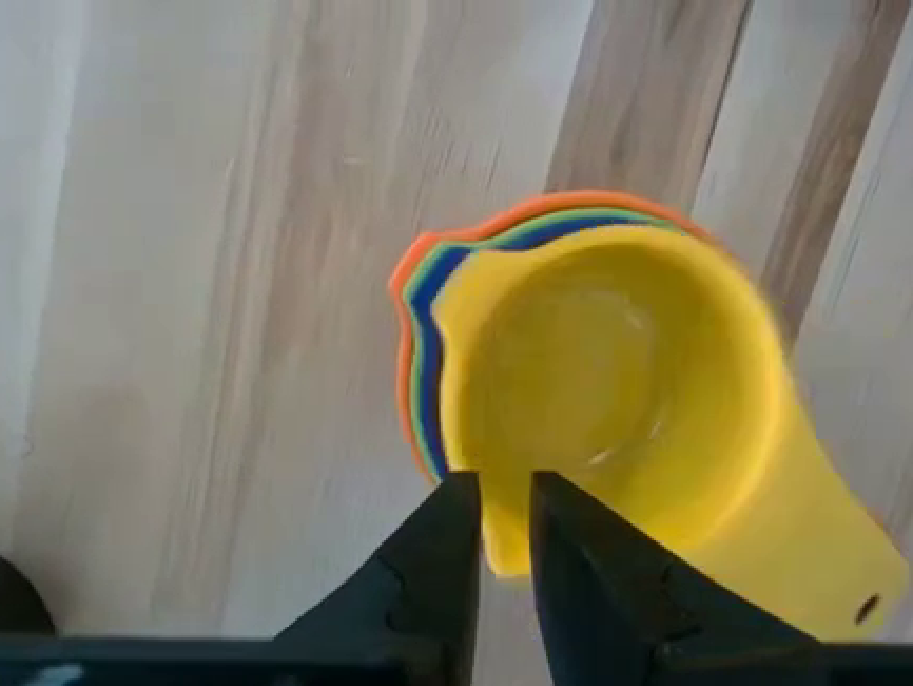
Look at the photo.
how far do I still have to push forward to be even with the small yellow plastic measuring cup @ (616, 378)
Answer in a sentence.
In the pointing direction, the distance still to close between the jaws and the small yellow plastic measuring cup @ (616, 378) is 6.8 centimetres.
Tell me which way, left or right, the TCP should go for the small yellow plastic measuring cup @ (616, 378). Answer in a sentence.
In the photo, the small yellow plastic measuring cup @ (616, 378) is found to the right of the gripper.
